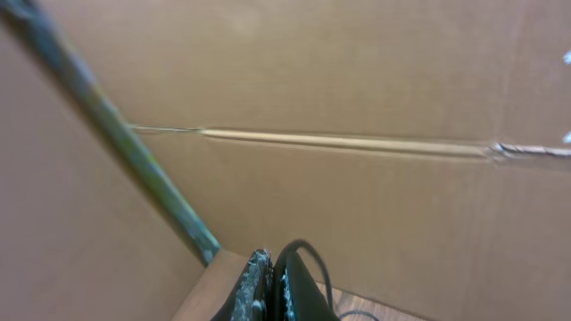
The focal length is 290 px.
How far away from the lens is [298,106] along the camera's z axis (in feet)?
1.083

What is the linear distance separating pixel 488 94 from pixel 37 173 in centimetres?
61.5

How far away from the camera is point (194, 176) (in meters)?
0.595

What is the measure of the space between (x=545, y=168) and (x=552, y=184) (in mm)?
20

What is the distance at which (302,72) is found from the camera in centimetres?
29.7

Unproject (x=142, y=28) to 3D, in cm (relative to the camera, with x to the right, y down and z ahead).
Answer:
(-17.7, -16.4, 36.1)

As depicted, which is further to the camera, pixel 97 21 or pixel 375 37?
pixel 97 21

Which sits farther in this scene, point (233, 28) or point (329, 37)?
point (233, 28)

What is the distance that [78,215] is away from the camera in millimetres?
523

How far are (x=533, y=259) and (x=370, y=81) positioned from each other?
0.933ft

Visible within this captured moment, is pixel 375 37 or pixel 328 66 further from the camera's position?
pixel 328 66

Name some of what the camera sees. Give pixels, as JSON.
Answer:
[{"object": "cable strand", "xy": [319, 257]}]

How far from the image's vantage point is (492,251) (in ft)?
1.141

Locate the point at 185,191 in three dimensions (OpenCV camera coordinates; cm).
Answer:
(-22.7, 7.4, 67.3)

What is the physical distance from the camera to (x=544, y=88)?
0.209 metres

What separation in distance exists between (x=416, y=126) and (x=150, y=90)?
383 millimetres

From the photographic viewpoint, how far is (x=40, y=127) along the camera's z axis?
1.514ft

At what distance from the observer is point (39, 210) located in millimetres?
473
